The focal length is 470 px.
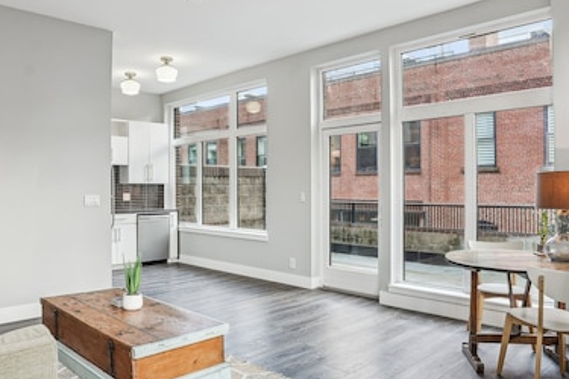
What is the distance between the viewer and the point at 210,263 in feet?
23.9

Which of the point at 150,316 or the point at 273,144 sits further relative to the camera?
the point at 273,144

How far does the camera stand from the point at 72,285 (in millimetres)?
4807

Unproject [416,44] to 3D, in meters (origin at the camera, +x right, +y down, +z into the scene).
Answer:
(1.36, -1.50, 4.86)

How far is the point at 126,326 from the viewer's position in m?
2.47

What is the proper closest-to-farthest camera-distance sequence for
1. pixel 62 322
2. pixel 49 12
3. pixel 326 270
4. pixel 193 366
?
pixel 193 366 < pixel 62 322 < pixel 49 12 < pixel 326 270

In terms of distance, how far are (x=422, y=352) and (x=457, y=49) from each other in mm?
2901

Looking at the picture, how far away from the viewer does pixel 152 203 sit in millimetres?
8254

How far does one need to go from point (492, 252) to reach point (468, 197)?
3.33 feet

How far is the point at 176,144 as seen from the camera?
26.8 feet

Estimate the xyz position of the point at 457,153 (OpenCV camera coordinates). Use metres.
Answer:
(1.69, -0.35, 4.62)

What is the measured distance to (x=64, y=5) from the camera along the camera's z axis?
4351mm

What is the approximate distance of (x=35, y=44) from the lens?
458 centimetres

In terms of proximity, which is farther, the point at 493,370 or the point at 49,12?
the point at 49,12

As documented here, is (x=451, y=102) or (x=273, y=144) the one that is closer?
(x=451, y=102)

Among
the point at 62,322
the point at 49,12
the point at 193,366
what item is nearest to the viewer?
the point at 193,366

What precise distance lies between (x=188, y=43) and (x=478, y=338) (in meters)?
4.33

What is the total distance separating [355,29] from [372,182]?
5.52 feet

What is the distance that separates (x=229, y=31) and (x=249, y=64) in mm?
1417

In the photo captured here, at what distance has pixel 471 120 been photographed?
4489 mm

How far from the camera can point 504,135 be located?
431cm

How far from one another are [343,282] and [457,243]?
1.51 meters

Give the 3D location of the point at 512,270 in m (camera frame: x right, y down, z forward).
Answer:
(1.42, 0.51, 2.95)
